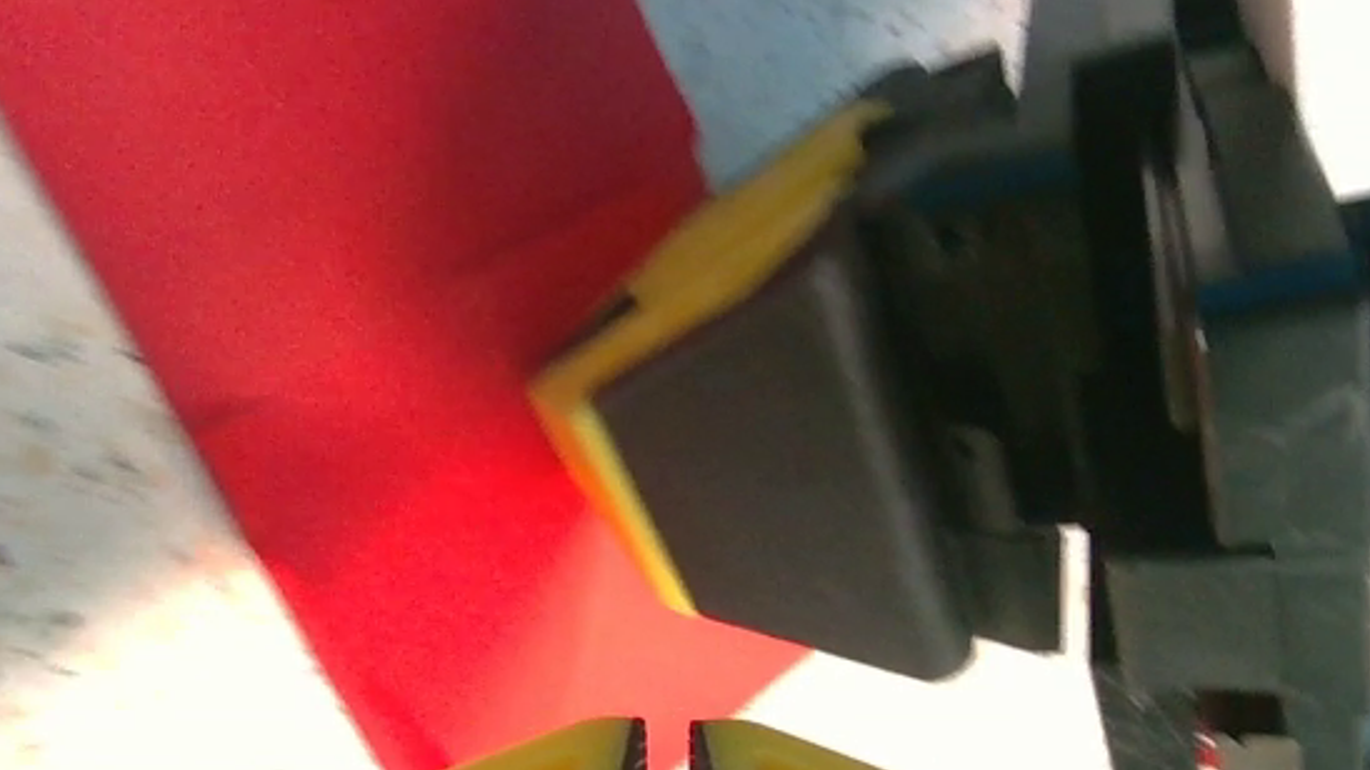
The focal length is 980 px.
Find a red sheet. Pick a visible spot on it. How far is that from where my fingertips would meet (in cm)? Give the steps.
Where the fingertips would meet: pixel (668, 766), depth: about 9.3 cm
Red sheet: pixel (323, 73), depth: about 13.8 cm
Forward = object depth - fingertip depth = 13.8 - 9.3 = 4.5 cm
Right of the fingertips: about -4.8 cm
Down from the fingertips: about -8.2 cm
Distance = sqrt(forward^2 + right^2 + down^2) = sqrt(4.5^2 + (-4.8)^2 + (-8.2)^2) = 10.5 cm
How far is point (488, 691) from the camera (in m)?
0.155
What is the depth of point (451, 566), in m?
0.151
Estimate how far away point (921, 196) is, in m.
0.091
